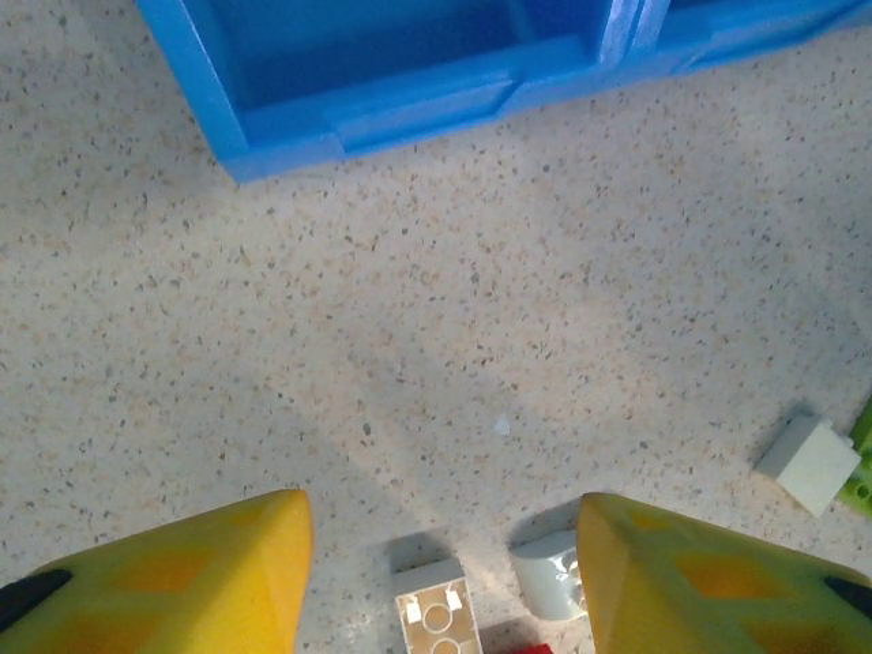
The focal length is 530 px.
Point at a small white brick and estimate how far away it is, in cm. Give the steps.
Location: (810, 459)
Edges: (787, 490), (834, 432)
Size in the image = √((834 - 787)² + (490 - 432)²) = 75 px
True size ≈ 3.8 cm
Distance from the camera = focal length · true size / size in the image = 530 · 3.8 / 75 = 26.9 cm
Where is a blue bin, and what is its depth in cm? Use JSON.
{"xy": [292, 82], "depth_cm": 23.1}
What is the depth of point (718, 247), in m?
0.266
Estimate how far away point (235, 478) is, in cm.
23.4
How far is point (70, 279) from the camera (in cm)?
22.2
